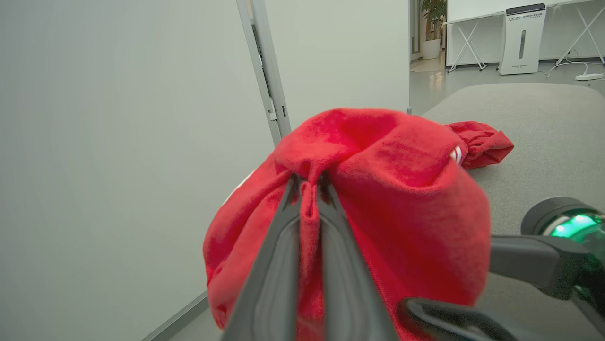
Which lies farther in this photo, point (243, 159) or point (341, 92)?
point (341, 92)

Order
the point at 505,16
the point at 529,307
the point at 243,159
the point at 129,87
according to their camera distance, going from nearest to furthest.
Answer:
the point at 529,307 → the point at 129,87 → the point at 243,159 → the point at 505,16

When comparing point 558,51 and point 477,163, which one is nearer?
point 477,163

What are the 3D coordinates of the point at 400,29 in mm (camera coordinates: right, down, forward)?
(469, -648, 1104)

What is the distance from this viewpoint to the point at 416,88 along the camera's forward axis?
282.2 cm

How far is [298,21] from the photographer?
0.689 m

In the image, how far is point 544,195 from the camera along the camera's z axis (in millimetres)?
350

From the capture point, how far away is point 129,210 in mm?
478

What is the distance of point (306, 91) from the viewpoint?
0.763 meters

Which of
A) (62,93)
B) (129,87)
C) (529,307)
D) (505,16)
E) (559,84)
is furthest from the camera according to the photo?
(505,16)

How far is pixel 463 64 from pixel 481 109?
3.085m

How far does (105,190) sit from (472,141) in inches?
27.18

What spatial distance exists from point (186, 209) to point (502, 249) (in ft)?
1.960

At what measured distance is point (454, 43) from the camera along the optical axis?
10.000ft

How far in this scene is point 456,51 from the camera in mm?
3066

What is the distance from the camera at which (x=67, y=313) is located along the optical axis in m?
0.423

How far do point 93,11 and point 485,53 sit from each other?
375.3cm

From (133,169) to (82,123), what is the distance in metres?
0.119

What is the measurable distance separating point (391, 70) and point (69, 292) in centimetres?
131.6

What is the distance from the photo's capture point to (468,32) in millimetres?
2860

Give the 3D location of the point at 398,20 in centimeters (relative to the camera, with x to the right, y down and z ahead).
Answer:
(45.4, -67.9, 108.2)

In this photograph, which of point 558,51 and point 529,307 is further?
point 558,51

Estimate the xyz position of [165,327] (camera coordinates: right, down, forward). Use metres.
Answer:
(-0.349, 0.416, 0.571)
